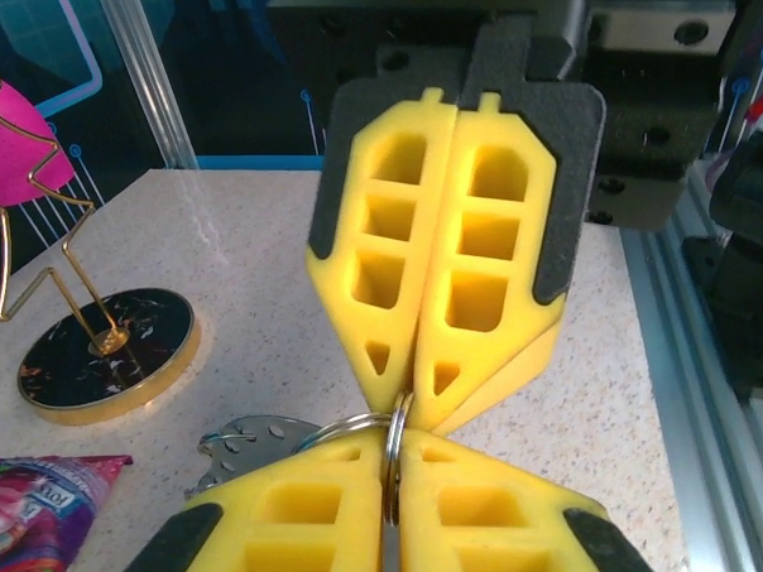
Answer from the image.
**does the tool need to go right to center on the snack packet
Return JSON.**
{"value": false}

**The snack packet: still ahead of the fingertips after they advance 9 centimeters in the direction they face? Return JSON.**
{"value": true}

